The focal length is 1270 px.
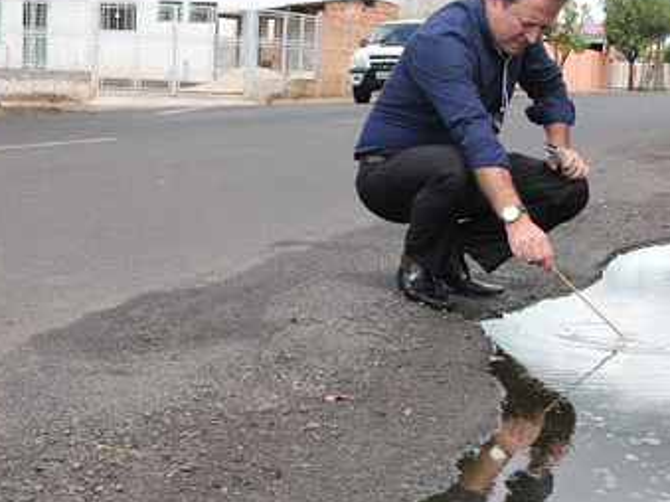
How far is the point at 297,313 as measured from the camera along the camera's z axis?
203 inches

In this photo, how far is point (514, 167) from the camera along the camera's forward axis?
18.0ft

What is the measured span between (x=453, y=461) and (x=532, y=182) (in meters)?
2.09

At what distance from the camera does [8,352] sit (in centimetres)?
437

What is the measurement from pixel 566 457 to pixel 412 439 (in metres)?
0.45

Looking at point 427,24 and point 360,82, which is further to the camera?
point 360,82

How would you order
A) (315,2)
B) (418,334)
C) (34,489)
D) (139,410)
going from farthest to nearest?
(315,2) → (418,334) → (139,410) → (34,489)

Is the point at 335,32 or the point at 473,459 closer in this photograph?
the point at 473,459

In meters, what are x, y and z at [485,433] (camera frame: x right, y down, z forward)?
(0.46, 0.56, 3.88)

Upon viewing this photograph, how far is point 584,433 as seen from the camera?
395cm

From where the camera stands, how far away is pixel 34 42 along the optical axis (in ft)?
105

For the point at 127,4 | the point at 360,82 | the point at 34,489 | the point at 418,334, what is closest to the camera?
the point at 34,489

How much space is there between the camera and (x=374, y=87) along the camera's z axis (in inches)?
1179

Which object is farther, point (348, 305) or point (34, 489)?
point (348, 305)

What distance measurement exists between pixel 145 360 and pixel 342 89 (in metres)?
37.2

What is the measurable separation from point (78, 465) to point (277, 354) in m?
1.32

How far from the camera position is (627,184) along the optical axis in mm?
10857

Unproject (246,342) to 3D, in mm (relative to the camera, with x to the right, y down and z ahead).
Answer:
(-328, 339, 4662)

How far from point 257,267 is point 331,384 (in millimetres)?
2073

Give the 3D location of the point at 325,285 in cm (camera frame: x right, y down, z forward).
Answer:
(-5, 16, 577)

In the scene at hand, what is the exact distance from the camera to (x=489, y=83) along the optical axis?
5203 mm

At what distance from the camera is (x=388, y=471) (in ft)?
11.4

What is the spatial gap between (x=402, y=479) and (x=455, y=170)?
81.1 inches
